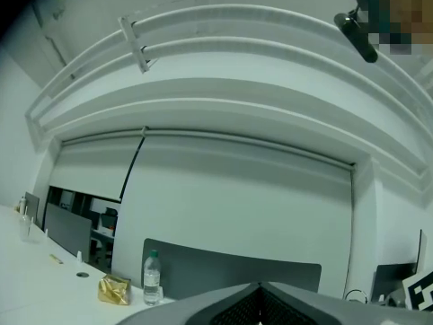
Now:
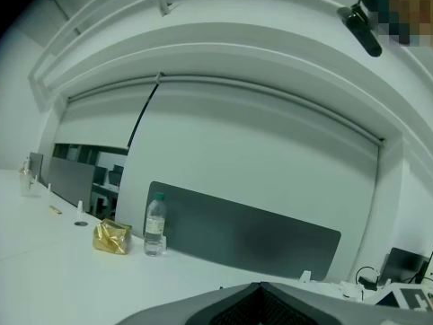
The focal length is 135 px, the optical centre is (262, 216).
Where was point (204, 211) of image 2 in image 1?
[194, 263]
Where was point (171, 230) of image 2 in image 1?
[166, 281]
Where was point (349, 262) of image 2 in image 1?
[342, 283]
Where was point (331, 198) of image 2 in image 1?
[312, 230]
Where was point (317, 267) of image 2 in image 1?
hidden
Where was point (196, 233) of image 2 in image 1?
[189, 283]
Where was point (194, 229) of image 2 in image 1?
[187, 279]
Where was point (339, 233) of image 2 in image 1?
[319, 266]
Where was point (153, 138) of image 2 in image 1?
[143, 191]
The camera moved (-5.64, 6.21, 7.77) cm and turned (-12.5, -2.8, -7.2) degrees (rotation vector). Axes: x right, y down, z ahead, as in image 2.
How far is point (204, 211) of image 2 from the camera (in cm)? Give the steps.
In image 1: (194, 263)
Lens distortion: too large to triangulate
Depth by eye ≈ 47.4 cm
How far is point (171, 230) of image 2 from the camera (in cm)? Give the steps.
In image 1: (166, 281)
Lens distortion: too large to triangulate
Depth by eye ≈ 47.1 cm
